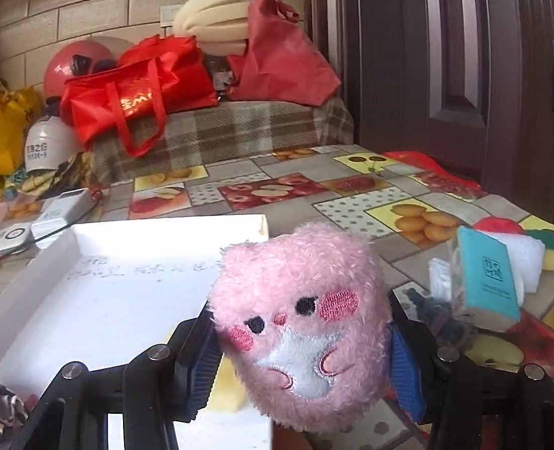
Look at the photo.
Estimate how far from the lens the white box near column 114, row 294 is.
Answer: 0.268 m
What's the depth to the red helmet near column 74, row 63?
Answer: 0.635 m
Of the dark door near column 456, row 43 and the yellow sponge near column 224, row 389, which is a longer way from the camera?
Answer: the dark door
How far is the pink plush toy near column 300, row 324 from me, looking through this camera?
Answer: 0.082 m
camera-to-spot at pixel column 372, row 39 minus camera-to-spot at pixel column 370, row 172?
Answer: 0.208 m
